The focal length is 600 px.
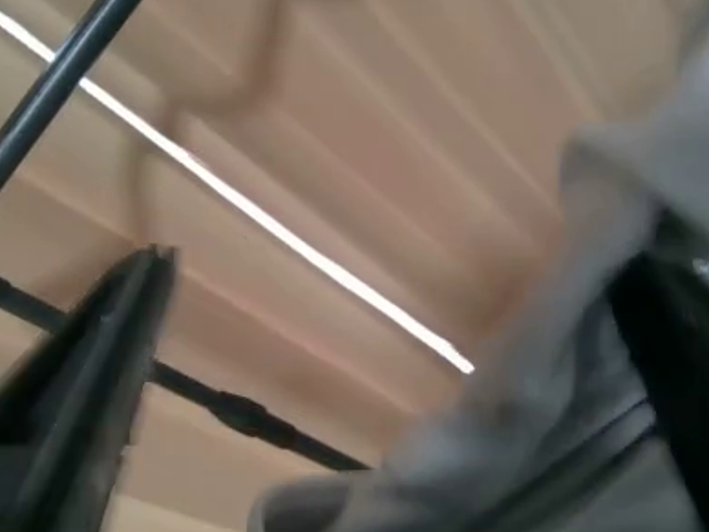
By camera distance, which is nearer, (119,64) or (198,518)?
(119,64)

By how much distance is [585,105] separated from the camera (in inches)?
34.62

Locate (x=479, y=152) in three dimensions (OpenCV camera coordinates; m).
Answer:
(0.170, -0.155, 0.831)

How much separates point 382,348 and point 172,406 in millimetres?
311

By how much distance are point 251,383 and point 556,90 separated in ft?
1.915

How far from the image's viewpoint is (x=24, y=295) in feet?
1.469

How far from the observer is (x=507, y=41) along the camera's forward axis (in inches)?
30.71

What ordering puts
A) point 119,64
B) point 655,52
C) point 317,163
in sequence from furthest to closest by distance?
1. point 655,52
2. point 317,163
3. point 119,64

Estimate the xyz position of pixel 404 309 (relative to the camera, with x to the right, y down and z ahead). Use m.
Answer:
(0.072, 0.064, 0.874)

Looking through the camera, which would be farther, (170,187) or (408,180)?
(408,180)

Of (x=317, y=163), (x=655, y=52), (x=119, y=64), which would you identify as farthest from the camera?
(x=655, y=52)

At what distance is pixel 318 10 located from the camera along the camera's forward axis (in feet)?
2.149

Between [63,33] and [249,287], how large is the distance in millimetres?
360

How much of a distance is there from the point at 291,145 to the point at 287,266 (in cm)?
14.7

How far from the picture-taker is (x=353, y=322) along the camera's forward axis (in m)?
0.848

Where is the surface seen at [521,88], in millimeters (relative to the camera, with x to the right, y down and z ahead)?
(224, -239, 820)

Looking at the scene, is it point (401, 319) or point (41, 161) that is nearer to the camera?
point (41, 161)

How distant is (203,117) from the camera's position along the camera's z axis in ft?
2.051

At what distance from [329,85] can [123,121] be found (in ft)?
0.777

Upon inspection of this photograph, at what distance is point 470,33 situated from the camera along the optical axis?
2.477 feet

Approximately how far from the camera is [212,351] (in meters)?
0.772

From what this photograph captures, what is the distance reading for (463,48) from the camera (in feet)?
2.494

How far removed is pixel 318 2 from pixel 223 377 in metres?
0.469
